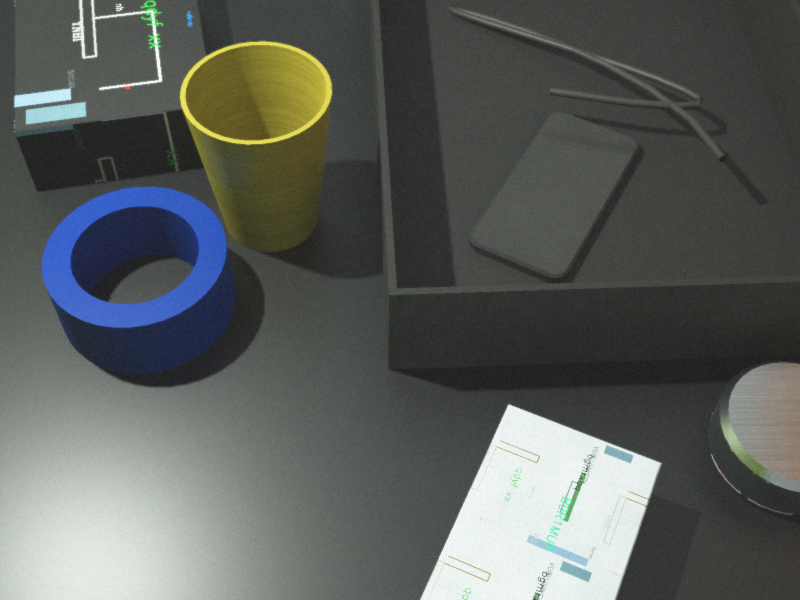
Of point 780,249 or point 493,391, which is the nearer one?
point 493,391

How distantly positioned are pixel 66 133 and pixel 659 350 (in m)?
0.404

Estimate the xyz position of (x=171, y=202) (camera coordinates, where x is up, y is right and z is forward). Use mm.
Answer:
(61, -142, 650)

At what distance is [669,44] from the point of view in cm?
81.8

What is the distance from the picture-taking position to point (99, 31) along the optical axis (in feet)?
2.405

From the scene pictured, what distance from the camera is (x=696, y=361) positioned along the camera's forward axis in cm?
64.3

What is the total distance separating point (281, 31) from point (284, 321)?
0.283m

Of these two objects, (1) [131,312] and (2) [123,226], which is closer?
(1) [131,312]

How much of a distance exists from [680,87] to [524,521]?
0.366m

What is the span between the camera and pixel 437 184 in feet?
2.377

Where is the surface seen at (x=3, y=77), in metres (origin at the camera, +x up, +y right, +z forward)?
(0.168, -0.299, 0.788)

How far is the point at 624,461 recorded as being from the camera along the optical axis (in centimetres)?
55.9

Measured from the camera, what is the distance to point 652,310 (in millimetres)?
600

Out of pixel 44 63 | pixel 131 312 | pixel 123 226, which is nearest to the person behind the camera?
pixel 131 312

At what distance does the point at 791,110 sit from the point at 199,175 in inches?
16.60

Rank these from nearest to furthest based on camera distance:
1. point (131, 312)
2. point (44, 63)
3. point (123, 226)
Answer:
point (131, 312)
point (123, 226)
point (44, 63)

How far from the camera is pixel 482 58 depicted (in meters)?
0.805

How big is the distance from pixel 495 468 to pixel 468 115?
308 mm

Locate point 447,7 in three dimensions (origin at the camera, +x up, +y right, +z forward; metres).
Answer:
(0.236, 0.038, 0.841)

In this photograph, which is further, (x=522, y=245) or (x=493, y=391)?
(x=522, y=245)

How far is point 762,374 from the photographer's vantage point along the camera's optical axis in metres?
0.596

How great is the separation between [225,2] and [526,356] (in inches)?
16.17

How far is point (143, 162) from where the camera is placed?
28.26 inches
